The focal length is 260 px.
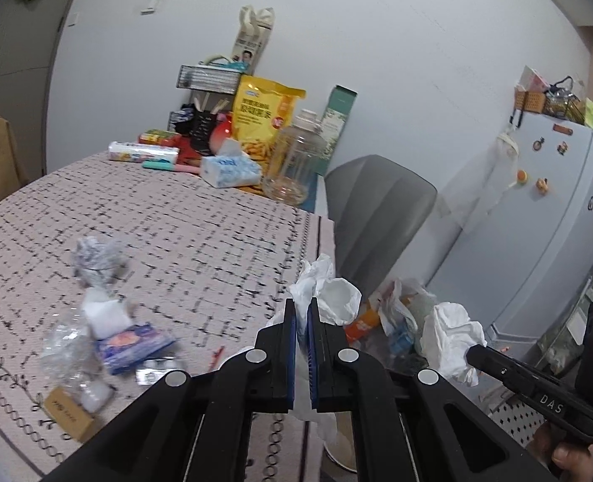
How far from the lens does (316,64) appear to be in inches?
33.05

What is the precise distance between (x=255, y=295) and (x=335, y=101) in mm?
797

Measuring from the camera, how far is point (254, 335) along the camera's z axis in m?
0.28

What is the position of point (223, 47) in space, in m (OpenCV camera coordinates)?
(-0.305, -0.808, 0.824)

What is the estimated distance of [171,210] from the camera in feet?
1.44

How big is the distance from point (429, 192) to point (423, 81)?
50.9 centimetres

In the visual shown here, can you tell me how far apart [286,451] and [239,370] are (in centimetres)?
18.4

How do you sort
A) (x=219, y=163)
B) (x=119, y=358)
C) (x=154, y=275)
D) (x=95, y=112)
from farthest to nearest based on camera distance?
(x=95, y=112)
(x=219, y=163)
(x=154, y=275)
(x=119, y=358)

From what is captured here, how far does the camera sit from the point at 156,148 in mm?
567

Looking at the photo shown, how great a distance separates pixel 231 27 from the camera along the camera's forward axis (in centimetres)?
77.6

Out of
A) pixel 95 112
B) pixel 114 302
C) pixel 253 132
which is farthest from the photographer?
pixel 95 112

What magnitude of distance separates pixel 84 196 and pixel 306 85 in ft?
2.83

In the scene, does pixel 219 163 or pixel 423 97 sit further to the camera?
pixel 423 97

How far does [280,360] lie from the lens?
0.256 ft

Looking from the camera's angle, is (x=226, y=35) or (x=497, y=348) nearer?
(x=497, y=348)

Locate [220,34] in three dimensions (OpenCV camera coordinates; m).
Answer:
(-0.320, -0.868, 0.795)

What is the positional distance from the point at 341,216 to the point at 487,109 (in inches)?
33.60

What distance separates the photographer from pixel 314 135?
0.56 metres

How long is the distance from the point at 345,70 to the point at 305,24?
0.856 feet

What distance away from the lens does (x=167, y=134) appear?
625 mm

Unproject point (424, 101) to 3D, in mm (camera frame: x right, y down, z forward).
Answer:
(522, -570, 851)

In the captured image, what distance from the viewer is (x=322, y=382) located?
0.07 metres

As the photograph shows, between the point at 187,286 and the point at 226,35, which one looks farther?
the point at 226,35
